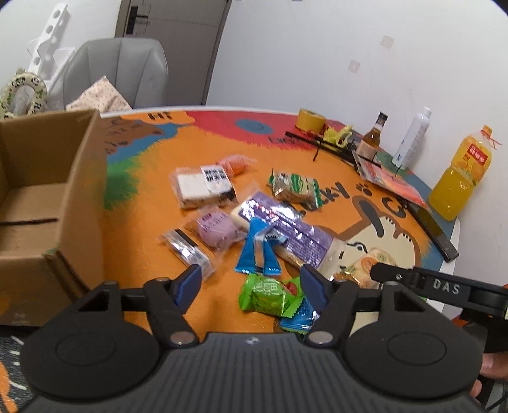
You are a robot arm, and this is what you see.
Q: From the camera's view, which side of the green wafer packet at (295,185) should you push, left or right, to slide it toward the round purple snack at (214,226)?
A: right
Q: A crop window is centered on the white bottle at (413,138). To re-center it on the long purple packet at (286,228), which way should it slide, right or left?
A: left
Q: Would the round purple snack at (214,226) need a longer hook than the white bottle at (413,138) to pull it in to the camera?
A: no
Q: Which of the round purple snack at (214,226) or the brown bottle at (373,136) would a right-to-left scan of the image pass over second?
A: the round purple snack
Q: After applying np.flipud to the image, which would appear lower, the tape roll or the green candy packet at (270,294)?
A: the tape roll
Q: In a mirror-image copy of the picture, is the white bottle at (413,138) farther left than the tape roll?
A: yes
